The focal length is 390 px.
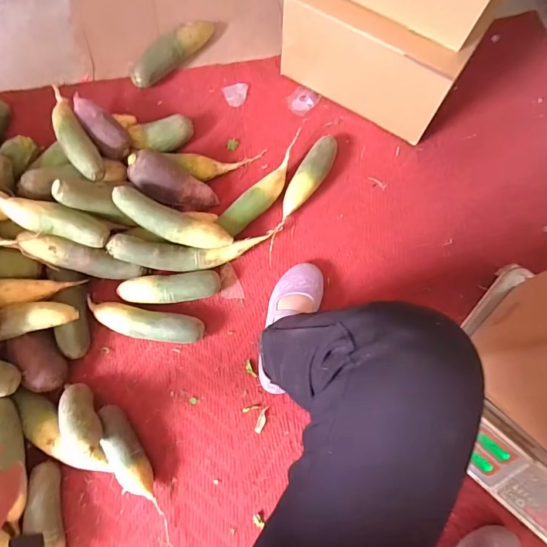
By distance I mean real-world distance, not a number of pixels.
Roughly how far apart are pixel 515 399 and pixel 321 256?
394mm

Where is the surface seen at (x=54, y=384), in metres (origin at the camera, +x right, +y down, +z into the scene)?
(-0.375, 0.190, 0.668)

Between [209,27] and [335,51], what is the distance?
313 millimetres

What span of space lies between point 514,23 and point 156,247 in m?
0.971

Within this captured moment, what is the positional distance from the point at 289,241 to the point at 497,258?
0.396 meters

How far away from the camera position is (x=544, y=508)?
23.59 inches

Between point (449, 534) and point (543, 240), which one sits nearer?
point (449, 534)

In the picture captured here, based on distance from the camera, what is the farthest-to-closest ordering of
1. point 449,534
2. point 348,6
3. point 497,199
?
1. point 497,199
2. point 348,6
3. point 449,534

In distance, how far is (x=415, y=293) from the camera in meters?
0.753

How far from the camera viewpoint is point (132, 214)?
688 millimetres

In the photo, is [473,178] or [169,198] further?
[473,178]

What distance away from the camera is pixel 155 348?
72.4cm

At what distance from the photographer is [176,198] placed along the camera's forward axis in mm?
744

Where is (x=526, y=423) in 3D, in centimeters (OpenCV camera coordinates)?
(35.7, 21.2, 54.8)

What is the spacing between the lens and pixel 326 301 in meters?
0.747

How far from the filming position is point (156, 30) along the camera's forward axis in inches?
37.06

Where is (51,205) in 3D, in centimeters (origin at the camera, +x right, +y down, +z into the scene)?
(-37.3, -11.4, 65.3)

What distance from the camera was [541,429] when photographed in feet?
1.724

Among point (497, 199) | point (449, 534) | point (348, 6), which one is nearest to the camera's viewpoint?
point (449, 534)

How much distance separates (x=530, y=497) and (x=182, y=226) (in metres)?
0.713

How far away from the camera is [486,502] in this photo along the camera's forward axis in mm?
631

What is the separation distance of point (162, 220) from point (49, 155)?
0.309 metres

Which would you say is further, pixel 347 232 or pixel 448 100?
pixel 448 100
